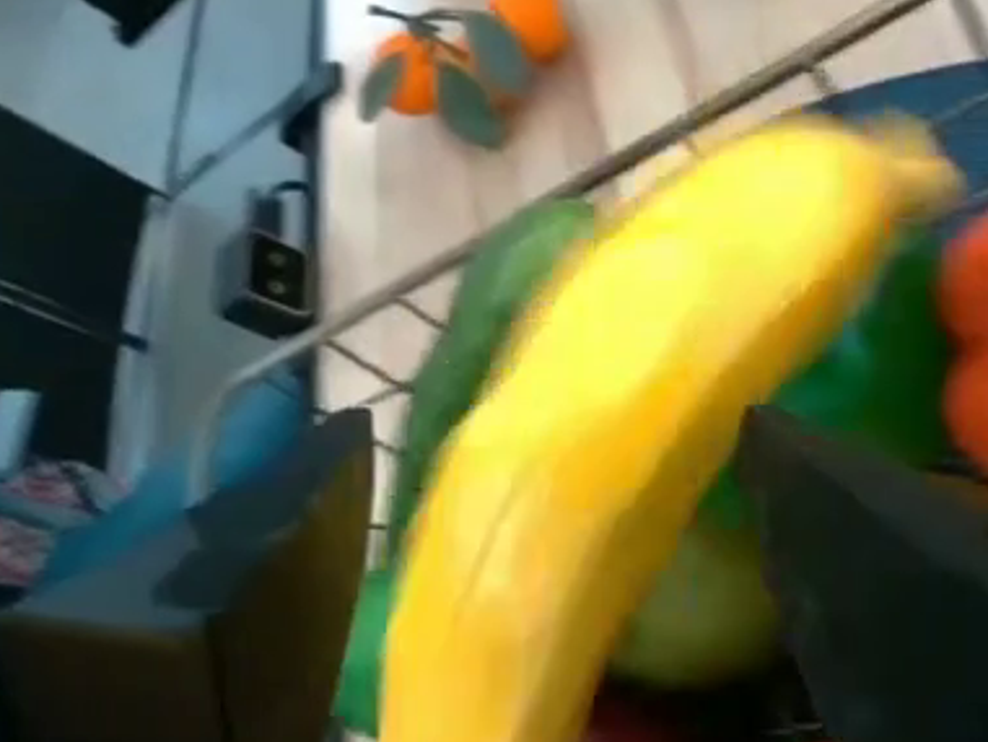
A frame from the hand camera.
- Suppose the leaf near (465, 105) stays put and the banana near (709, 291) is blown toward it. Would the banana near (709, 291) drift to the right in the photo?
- No.
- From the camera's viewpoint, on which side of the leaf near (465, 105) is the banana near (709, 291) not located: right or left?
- Left.
